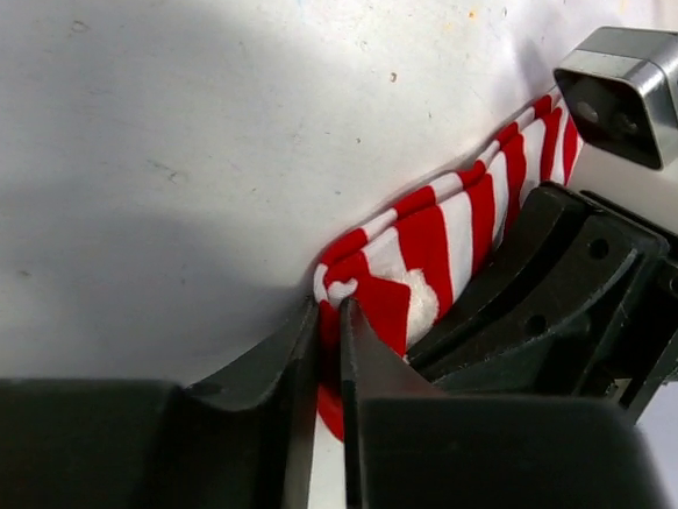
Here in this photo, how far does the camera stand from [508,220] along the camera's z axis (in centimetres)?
19.6

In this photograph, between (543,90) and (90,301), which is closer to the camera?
(90,301)

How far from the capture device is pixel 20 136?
0.083 m

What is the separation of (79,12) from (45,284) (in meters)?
0.054

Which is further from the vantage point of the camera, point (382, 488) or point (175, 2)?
point (175, 2)

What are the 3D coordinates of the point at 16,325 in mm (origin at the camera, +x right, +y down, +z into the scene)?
(-66, 15, 94)

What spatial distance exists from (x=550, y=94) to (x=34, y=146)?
210 millimetres

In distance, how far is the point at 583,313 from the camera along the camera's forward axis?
16.2 centimetres

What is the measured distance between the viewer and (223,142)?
0.111 m

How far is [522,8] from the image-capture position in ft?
0.578

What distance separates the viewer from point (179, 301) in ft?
0.387

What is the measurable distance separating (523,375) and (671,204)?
0.269ft

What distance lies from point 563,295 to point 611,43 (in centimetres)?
9.2

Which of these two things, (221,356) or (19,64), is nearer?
(19,64)

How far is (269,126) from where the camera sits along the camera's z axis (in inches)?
4.63

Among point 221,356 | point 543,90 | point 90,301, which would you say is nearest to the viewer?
point 90,301

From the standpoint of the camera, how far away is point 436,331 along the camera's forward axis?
0.181 meters

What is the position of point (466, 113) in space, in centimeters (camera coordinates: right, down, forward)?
(5.0, -5.5, 17.5)

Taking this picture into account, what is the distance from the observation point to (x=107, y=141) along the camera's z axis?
0.306ft

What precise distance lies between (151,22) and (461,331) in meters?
0.144

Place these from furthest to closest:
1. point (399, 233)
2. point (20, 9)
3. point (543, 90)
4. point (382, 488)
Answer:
point (543, 90)
point (399, 233)
point (20, 9)
point (382, 488)

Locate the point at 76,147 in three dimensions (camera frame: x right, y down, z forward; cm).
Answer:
(-5.2, -2.1, 9.0)

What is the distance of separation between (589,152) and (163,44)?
17.6cm
